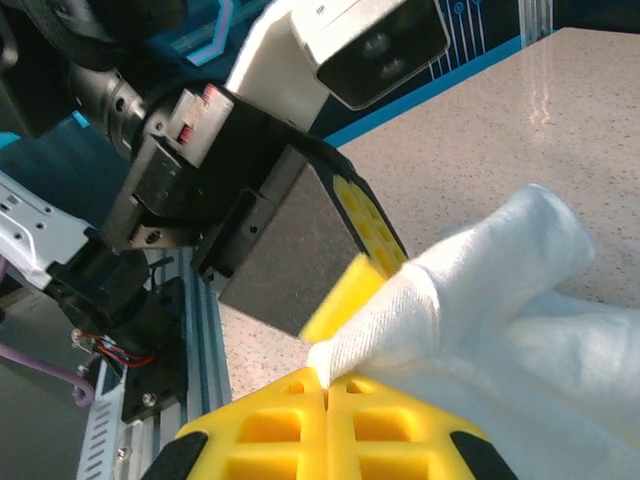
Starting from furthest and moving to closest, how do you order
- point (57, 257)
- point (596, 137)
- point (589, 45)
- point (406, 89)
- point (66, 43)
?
point (406, 89), point (589, 45), point (596, 137), point (57, 257), point (66, 43)

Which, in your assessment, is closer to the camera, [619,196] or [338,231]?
[338,231]

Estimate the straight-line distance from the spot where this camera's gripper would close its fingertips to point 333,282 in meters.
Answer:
0.03

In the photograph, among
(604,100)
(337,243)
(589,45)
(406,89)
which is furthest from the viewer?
(406,89)

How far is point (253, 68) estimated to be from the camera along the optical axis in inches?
5.19

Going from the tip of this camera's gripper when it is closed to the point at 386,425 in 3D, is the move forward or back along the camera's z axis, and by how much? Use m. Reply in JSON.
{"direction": "back", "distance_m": 0.021}

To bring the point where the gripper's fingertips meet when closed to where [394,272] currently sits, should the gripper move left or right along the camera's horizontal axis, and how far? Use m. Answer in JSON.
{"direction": "right", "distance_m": 0.023}

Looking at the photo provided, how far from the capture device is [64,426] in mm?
423

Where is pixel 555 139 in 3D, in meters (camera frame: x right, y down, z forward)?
(0.279, -0.125, 0.463)

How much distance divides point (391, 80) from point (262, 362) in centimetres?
30.9

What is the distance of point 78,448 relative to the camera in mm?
392

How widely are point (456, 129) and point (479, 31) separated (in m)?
0.28

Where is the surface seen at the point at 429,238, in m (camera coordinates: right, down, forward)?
(0.117, -0.006, 0.423)

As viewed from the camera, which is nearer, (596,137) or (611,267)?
(611,267)

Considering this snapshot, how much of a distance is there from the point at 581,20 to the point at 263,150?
763 mm

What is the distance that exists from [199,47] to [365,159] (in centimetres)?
30.5

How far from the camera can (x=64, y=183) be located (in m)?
0.63

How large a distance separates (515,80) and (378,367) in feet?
2.12

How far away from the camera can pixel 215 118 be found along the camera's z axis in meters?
0.11

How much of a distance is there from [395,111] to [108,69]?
1.978 ft

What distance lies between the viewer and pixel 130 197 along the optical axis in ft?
0.41

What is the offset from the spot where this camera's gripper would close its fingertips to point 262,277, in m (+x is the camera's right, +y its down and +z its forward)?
(-0.021, -0.024, 0.037)

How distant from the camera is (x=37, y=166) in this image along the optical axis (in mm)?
606

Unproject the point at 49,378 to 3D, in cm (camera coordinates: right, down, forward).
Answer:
(-34.8, 17.2, 49.6)

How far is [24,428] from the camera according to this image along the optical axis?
1.462 ft

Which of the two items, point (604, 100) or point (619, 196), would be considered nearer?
point (619, 196)

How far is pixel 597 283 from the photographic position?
12.34 inches
